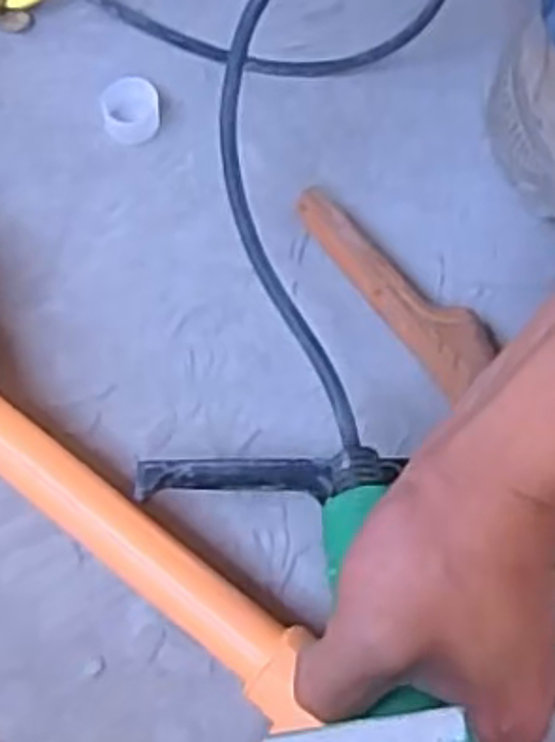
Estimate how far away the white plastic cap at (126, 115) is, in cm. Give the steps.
Endpoints: (130, 76), (130, 146)
Physical size ~ 3.5 cm
Size in pixels = 146 - 76 = 70 px
Focal length ~ 1050 px
Depth = focal length * physical size / size in pixels = 1050 * 3.5 / 70 = 52.5 cm
